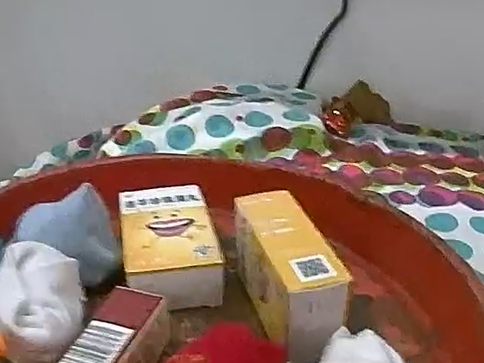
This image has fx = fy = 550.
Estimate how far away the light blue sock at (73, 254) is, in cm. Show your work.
Actual size ≈ 5.1 cm
Opposite edges: (51, 202), (88, 287)
Apparent size = √((88 - 51)² + (287 - 202)²) = 93 px
Depth = focal length · actual size / apparent size = 550 · 5.1 / 93 = 30.2 cm
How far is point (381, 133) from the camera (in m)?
0.502
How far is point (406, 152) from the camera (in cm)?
47.6
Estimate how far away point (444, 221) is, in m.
0.375
